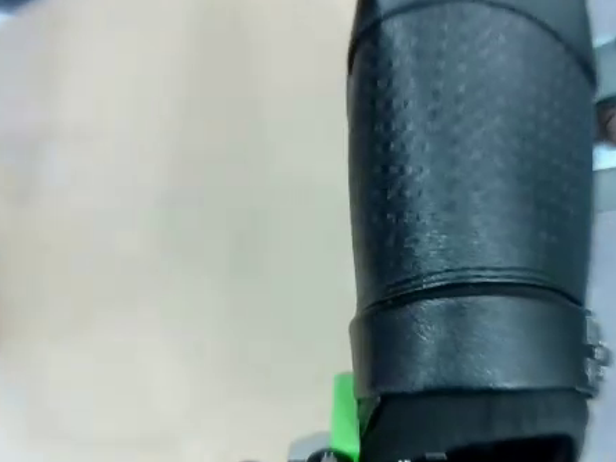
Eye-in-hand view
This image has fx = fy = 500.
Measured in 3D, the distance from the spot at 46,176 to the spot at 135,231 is 0.093 meters.
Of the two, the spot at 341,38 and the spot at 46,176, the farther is the spot at 46,176.
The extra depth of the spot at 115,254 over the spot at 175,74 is 0.049 meters.
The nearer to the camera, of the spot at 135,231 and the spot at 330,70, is the spot at 330,70.
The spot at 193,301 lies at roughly 0.346 meters from the camera.
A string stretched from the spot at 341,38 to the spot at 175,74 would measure 0.109 meters.
